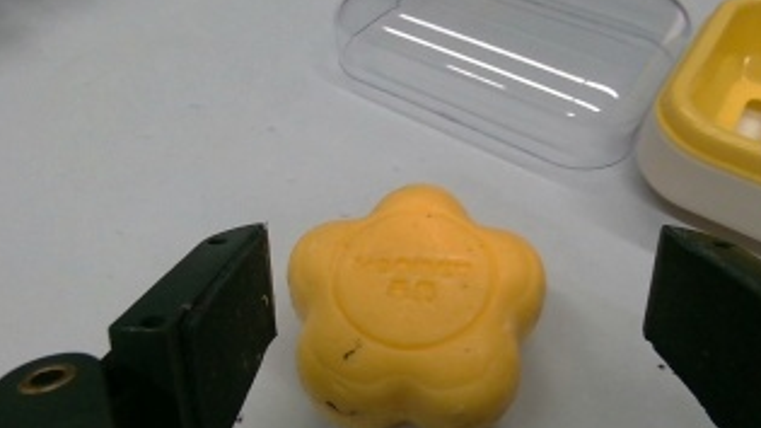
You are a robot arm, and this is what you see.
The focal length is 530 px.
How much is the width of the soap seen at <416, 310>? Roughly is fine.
around 6 cm
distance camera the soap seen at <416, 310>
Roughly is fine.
around 12 cm
